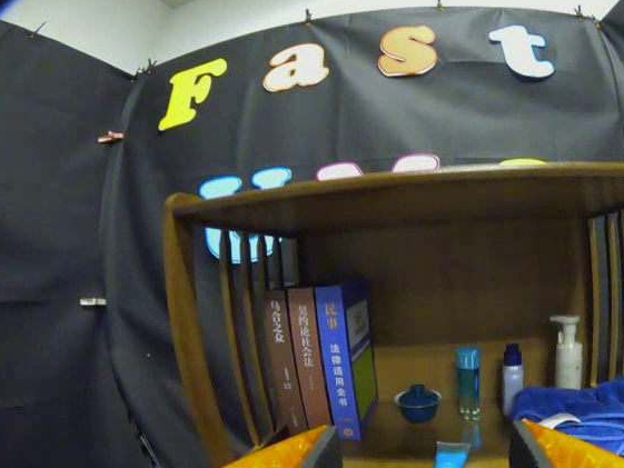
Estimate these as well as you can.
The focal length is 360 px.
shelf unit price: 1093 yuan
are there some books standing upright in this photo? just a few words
yes, on the left side

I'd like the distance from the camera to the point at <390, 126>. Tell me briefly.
Maybe 94.8 cm.

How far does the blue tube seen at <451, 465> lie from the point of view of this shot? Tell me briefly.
That's 31.8 cm.

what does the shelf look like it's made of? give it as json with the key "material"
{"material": "wood"}

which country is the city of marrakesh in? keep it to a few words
it's in morocco

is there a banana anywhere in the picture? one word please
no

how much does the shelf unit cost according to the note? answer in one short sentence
it costs 1093 yuan.

